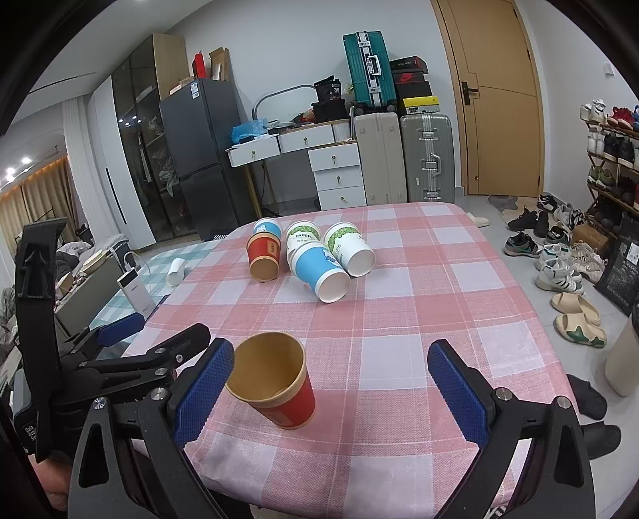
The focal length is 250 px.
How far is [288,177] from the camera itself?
213.2 centimetres

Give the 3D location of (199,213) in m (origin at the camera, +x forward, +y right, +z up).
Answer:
(1.963, -1.191, 0.565)

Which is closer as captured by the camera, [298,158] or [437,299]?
[437,299]

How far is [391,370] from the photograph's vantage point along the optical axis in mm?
244

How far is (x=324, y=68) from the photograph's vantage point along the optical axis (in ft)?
4.948

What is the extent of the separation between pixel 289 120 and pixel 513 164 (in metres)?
2.102

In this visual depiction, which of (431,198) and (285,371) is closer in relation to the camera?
(285,371)

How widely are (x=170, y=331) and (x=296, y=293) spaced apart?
0.251m

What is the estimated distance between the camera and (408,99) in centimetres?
130.8

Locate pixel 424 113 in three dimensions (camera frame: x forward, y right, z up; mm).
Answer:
(1305, 641, 1094)

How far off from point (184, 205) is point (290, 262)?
2260mm

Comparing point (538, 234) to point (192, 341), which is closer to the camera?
point (192, 341)

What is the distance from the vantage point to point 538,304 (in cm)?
76.8

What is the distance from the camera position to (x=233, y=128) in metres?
1.712

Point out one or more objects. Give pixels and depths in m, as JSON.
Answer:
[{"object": "red cup", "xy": [279, 383], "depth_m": 0.229}]

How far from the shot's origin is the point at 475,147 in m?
1.674

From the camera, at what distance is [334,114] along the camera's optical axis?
4.706 ft

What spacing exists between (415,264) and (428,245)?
71mm
